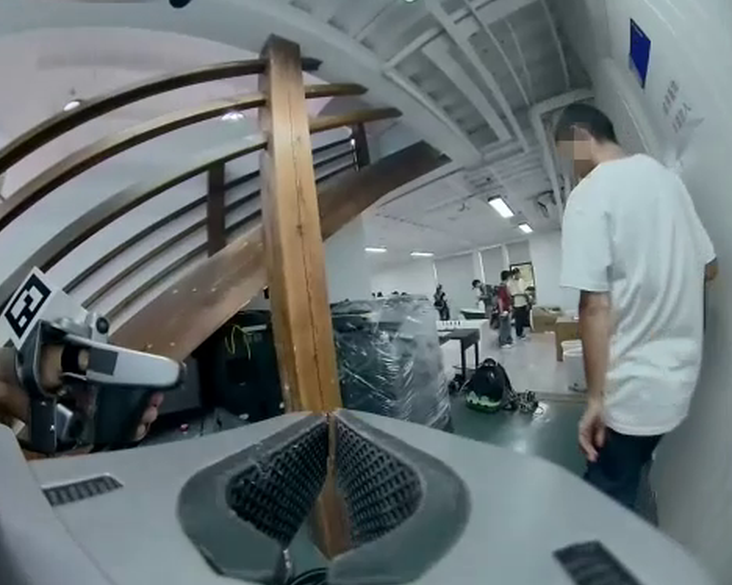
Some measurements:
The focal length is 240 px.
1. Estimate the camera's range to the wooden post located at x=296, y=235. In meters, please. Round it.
Maybe 0.72 m.
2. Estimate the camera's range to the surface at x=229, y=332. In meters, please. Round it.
Maybe 1.05 m.
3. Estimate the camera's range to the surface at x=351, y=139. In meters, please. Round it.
Maybe 3.26 m.
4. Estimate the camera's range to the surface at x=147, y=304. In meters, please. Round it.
Maybe 0.51 m.
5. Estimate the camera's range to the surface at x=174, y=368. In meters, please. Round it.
Maybe 0.15 m.
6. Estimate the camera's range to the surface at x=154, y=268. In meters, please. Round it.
Maybe 1.49 m.
